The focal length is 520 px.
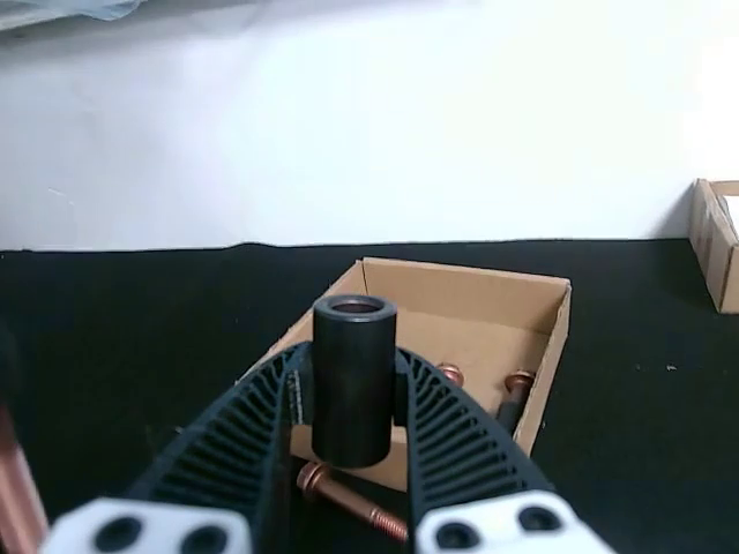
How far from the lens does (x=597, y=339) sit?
1.118 ft

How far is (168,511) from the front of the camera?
0.074 metres

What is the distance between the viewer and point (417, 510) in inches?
3.21

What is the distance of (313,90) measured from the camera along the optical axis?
0.449 meters

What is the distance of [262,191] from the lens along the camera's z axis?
0.512 m

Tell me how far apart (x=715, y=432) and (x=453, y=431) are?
9.43 inches

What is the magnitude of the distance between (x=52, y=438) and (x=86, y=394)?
41 mm

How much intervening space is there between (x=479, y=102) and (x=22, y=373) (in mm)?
430

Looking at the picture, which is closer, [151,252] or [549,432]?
[549,432]

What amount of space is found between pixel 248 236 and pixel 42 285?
0.785 ft

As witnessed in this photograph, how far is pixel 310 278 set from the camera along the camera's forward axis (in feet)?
1.569

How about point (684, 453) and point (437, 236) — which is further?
point (437, 236)

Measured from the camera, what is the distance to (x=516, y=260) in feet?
1.444

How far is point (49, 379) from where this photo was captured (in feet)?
1.368

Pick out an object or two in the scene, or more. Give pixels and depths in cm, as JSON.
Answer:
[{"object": "probably slick black cylindrical sleeve", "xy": [352, 329], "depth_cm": 11.8}]

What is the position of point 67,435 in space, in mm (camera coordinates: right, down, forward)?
(-199, 112, 355)

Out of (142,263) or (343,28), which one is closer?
(343,28)

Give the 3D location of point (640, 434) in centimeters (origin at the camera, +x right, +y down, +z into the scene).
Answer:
(14.4, 8.6, 27.4)
